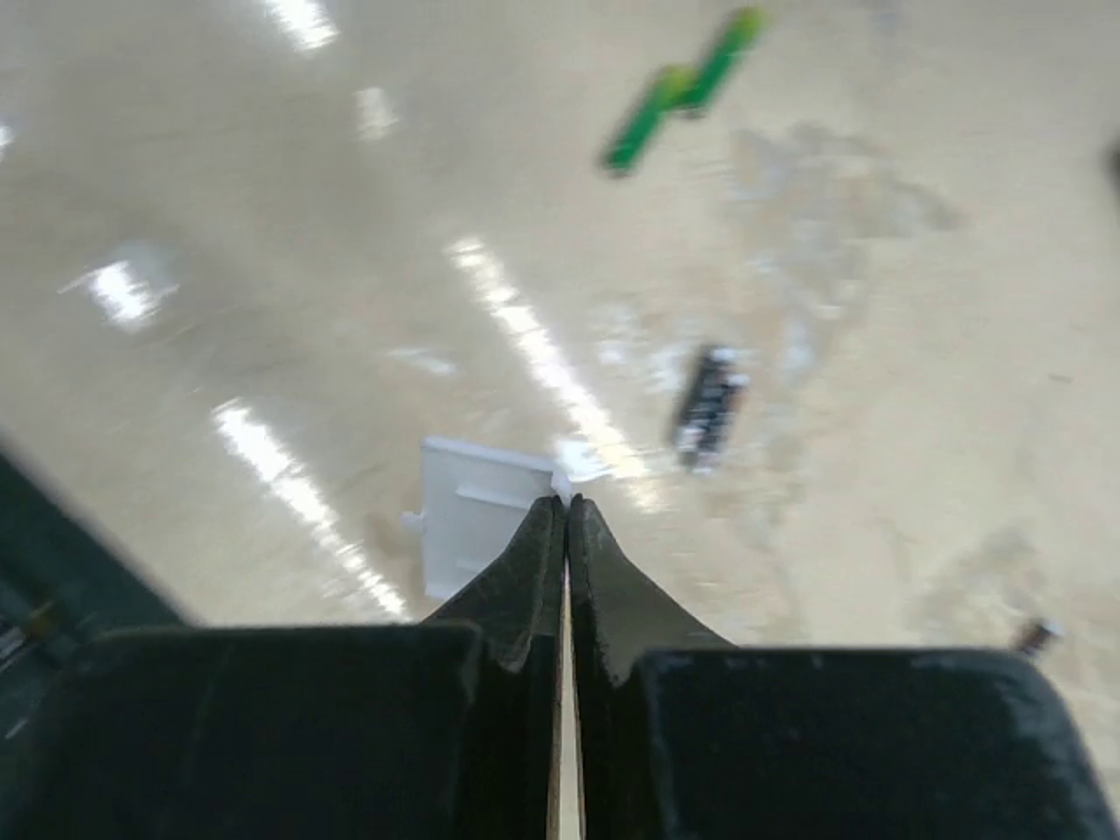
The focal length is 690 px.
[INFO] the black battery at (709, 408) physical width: 2.0 centimetres.
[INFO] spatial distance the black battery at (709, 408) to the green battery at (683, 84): 11.8 centimetres.
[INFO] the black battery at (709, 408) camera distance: 26.7 centimetres.
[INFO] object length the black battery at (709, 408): 5.1 centimetres.
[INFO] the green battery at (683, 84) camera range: 24.6 centimetres.
